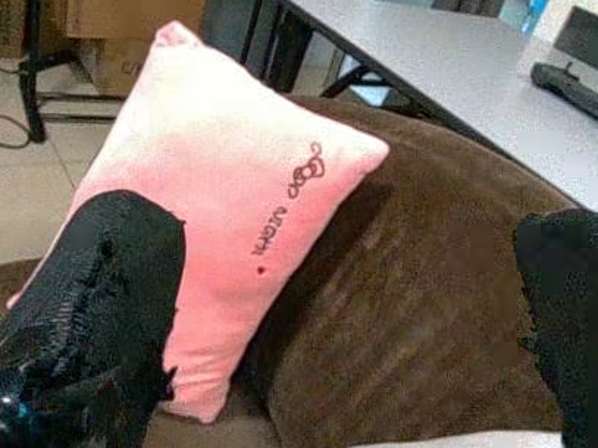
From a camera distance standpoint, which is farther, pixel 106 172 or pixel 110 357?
pixel 106 172

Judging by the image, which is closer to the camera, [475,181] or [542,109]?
[475,181]

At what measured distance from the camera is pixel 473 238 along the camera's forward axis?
56.6 cm

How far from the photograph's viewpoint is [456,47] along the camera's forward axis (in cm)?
102.1

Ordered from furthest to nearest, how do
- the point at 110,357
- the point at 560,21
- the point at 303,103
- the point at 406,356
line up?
1. the point at 560,21
2. the point at 303,103
3. the point at 406,356
4. the point at 110,357

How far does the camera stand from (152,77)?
0.63 metres

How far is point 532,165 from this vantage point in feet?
2.19

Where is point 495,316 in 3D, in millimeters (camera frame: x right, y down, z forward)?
(167, 78, 514)

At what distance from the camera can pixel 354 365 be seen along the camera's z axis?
0.59 meters

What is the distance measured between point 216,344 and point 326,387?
12.1 cm

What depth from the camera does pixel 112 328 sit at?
72mm

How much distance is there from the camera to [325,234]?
661 millimetres

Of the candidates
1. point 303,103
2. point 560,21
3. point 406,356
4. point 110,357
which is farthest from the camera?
point 560,21

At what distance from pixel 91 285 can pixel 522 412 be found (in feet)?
1.48

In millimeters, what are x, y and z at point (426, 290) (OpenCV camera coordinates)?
(120, 61, 568)

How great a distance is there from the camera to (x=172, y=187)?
59.1cm

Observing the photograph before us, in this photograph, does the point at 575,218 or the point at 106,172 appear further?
the point at 106,172

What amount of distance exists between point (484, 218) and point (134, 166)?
13.78 inches

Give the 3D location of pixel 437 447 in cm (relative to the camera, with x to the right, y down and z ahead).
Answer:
(6.7, 10.8, 30.1)

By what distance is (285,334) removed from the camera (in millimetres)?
674

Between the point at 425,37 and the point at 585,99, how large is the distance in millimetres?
284

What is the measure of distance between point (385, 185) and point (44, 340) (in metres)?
0.59

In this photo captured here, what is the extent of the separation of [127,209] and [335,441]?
54.2 centimetres
